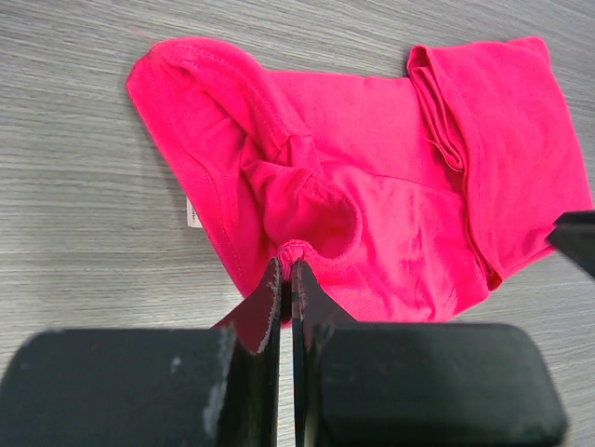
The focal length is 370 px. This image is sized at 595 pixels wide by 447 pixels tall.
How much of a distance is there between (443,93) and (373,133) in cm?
7.1

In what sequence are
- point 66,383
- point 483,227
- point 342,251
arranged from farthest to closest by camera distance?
point 483,227 > point 342,251 > point 66,383

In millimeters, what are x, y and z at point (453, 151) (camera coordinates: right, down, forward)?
(125, -60, 293)

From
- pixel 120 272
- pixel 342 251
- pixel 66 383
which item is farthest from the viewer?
pixel 120 272

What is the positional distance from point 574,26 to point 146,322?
1.691 ft

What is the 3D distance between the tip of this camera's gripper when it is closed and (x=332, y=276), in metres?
0.043

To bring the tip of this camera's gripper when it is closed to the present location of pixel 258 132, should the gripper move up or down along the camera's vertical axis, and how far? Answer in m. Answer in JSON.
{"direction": "up", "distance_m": 0.073}

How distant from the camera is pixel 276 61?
0.833 ft

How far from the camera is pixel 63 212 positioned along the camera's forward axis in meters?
0.200

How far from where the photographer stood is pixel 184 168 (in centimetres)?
21.0

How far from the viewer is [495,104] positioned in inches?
12.51

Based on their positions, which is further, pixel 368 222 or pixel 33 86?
pixel 368 222

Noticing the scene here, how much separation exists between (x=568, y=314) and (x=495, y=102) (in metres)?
0.243

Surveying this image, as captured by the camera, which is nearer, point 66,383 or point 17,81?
point 66,383

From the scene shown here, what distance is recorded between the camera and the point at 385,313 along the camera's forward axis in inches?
9.64

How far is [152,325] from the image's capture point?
0.218 m

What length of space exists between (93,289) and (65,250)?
0.086 feet

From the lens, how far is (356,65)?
0.281 metres

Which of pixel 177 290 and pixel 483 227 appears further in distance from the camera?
pixel 483 227

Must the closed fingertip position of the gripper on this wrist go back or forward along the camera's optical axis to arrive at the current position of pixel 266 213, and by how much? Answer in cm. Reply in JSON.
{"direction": "forward", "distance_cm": 5.3}

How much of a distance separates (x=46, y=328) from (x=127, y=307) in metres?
0.041

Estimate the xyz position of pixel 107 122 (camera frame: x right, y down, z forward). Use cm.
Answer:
(-11.1, -6.0, 21.0)

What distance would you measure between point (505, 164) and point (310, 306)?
0.298 meters

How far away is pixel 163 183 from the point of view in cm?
22.2

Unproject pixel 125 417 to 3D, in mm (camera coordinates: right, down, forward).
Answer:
(-14, 15, 29)

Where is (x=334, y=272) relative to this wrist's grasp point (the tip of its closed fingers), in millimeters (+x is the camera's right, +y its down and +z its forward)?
(21, 5, 36)

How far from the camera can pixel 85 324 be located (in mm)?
203
